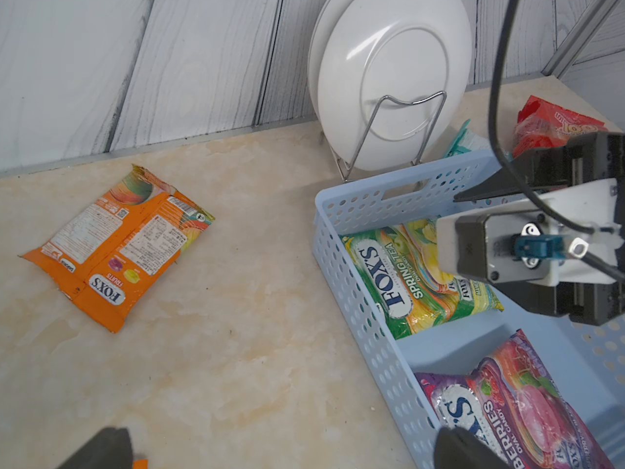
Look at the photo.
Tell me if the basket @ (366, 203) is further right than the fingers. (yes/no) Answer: yes
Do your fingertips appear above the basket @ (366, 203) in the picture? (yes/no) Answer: no
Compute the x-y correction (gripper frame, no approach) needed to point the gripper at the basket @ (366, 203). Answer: right: 4.1 inches, then down: 1.4 inches
